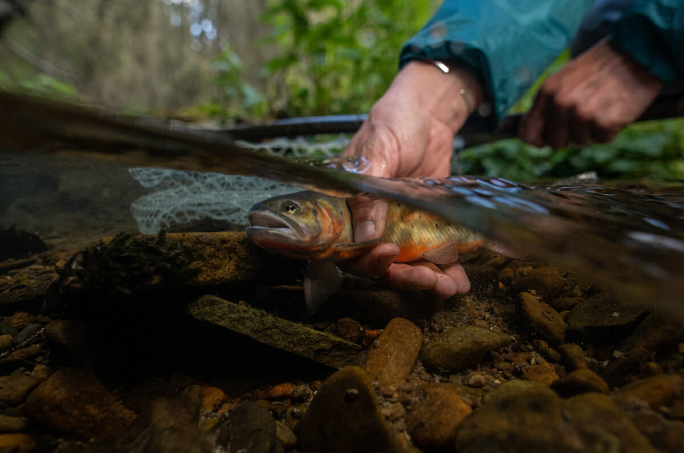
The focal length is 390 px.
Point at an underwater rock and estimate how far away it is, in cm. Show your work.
Location: (164, 269)
Opposite edges: (51, 287), (304, 262)
Size in pixels = √((304 − 51)² + (287 − 262)²) = 254 px
True size ≈ 18.6 cm
Depth = focal length × true size / size in pixels = 390 × 18.6 / 254 = 28.6 cm
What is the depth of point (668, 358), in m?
0.226
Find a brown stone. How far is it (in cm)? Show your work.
Location: (77, 405)
Opposite edges: (29, 395), (134, 417)
Size in pixels = √((134 − 29)² + (417 − 395)²) = 107 px
True size ≈ 6.9 cm
Depth = focal length × true size / size in pixels = 390 × 6.9 / 107 = 25.1 cm
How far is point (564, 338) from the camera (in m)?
0.265
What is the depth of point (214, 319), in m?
0.276
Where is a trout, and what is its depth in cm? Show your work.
Location: (335, 236)
Opposite edges: (247, 232), (491, 242)
Size in pixels = √((491 − 247)² + (242 − 232)²) = 244 px
True size ≈ 21.1 cm
Depth = focal length × true size / size in pixels = 390 × 21.1 / 244 = 33.7 cm
